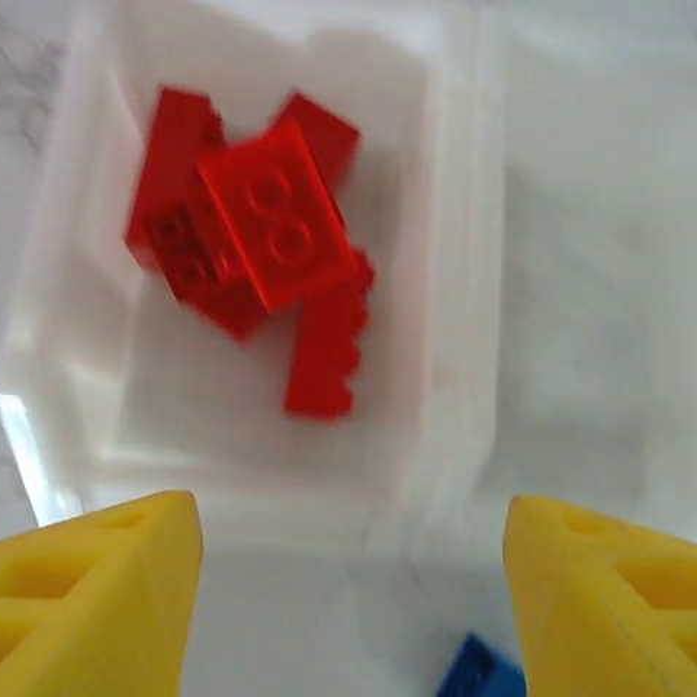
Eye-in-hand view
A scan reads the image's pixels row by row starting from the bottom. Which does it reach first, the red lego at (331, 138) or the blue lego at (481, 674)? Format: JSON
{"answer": "the blue lego"}
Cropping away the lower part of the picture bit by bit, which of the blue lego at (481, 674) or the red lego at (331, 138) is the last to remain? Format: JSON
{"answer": "the red lego"}
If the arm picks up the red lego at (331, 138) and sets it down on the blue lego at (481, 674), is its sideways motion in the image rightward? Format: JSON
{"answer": "yes"}
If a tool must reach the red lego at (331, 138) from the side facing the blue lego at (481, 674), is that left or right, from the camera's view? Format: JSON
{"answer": "right"}
